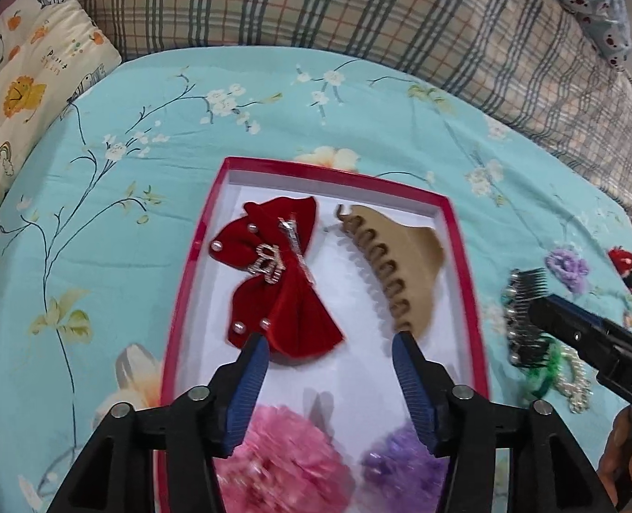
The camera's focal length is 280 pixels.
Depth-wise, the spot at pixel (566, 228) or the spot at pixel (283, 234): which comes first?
spot at pixel (283, 234)

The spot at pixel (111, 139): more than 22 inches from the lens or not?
No.

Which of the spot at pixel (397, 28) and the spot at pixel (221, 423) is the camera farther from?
spot at pixel (397, 28)

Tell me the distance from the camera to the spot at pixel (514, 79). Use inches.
12.8

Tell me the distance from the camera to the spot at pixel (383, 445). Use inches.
6.3

